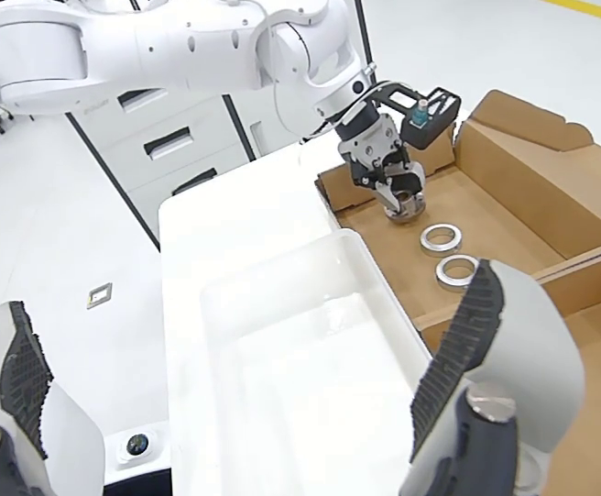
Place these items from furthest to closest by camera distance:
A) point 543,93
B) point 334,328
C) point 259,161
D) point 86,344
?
point 543,93
point 86,344
point 259,161
point 334,328

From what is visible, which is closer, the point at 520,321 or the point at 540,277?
the point at 520,321

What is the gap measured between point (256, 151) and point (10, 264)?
1.951 metres

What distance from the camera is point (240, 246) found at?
717mm

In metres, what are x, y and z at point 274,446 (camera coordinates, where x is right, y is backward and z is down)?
(-0.032, -0.447, 0.207)

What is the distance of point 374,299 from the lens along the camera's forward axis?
0.505 meters

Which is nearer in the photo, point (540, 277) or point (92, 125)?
point (540, 277)

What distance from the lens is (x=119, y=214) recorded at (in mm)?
2326

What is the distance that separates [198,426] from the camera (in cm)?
48.9

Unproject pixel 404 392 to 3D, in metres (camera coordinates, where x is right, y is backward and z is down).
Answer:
(0.101, -0.452, 0.149)

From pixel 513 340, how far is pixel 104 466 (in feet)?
2.039

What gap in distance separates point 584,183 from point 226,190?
0.584 m

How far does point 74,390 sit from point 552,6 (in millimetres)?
3113

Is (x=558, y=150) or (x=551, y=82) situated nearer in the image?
(x=558, y=150)

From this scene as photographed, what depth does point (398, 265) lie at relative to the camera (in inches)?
22.93

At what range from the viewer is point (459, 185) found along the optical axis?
668 millimetres

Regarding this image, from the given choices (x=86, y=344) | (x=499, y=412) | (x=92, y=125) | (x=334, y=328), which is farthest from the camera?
(x=86, y=344)

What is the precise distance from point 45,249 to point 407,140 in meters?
2.415

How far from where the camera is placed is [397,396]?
0.451m

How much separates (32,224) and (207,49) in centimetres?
268.0

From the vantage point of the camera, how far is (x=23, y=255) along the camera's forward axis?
2379 millimetres

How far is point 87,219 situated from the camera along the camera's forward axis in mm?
2426

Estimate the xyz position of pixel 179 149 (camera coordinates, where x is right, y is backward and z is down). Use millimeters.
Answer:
(-329, -1137, -253)
